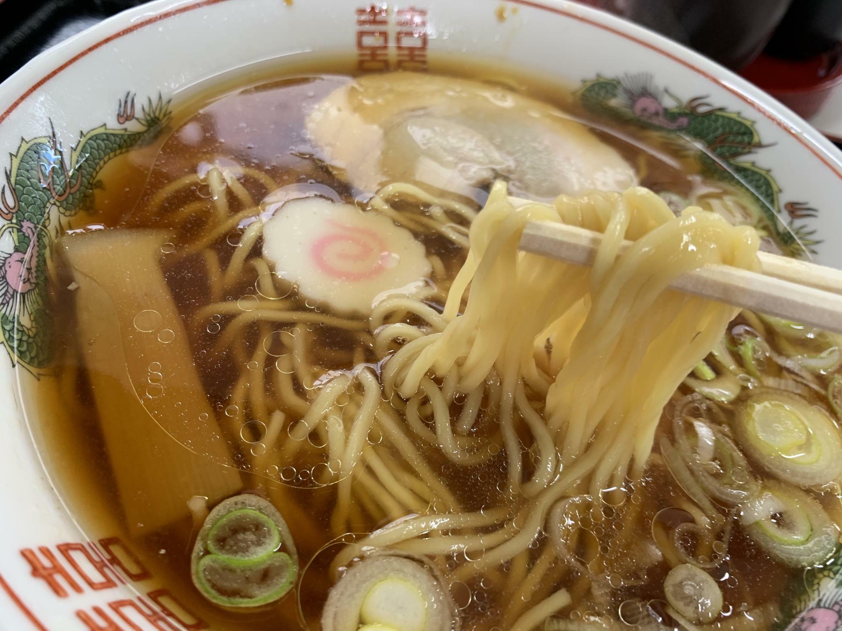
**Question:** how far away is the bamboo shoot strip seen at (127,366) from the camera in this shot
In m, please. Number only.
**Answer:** 0.172

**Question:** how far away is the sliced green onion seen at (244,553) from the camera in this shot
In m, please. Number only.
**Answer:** 0.154

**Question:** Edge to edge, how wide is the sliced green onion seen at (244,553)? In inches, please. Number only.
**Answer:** 0.8

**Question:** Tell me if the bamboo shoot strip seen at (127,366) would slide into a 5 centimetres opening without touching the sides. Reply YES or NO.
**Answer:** YES

